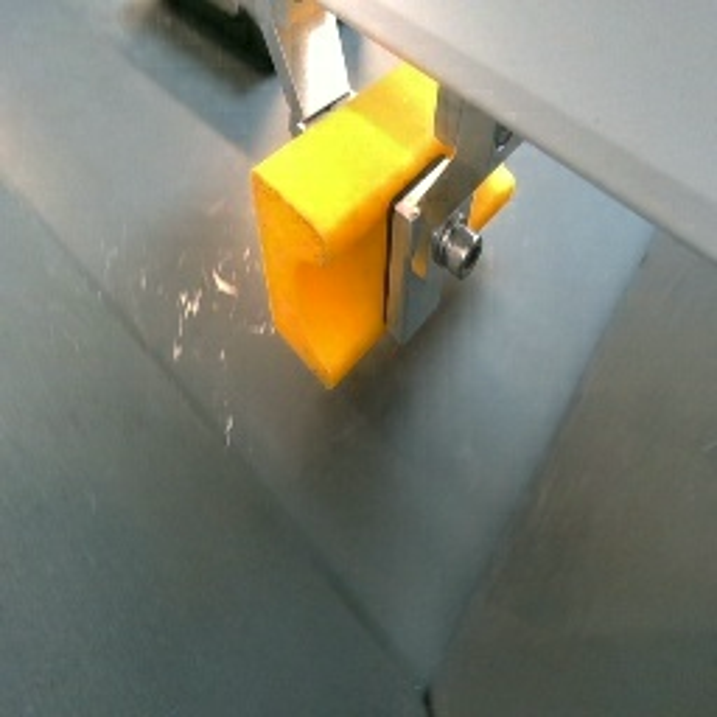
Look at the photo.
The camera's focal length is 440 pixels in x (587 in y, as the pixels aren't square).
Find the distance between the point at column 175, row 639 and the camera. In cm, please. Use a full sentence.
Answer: The z-distance from the camera to the point at column 175, row 639 is 9.0 centimetres.
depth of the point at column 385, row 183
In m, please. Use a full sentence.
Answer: The estimated depth of the point at column 385, row 183 from the camera is 0.114 metres.
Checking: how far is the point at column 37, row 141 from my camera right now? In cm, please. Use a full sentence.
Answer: Seen from the camera, the point at column 37, row 141 lies at a depth of 22.8 centimetres.
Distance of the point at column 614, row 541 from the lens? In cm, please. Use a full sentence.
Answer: The point at column 614, row 541 is at a depth of 10.8 centimetres.
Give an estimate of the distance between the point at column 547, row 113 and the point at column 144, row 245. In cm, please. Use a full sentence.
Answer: The distance from the point at column 547, row 113 to the point at column 144, row 245 is 17.8 centimetres.
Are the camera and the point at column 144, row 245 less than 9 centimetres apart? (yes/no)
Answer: no
